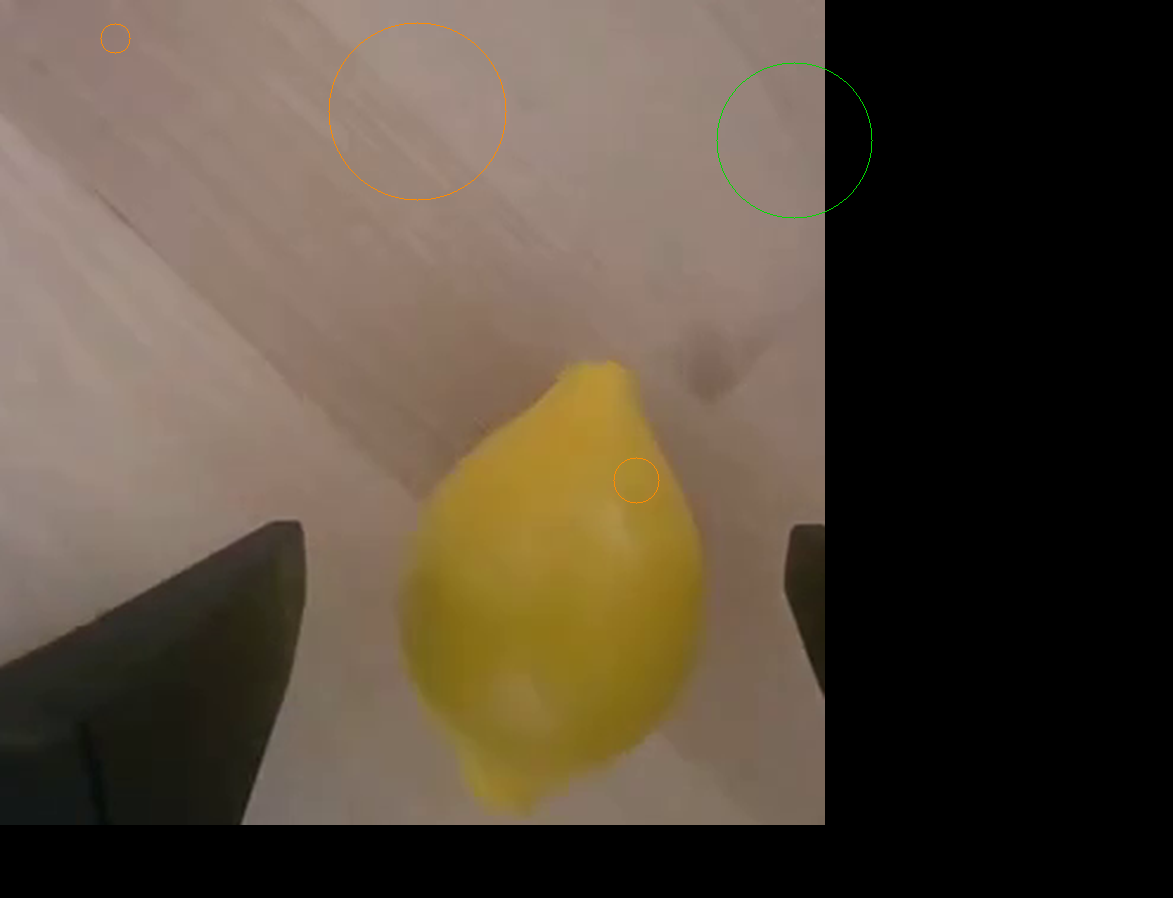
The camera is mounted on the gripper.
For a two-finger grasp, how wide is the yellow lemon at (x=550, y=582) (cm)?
4 cm
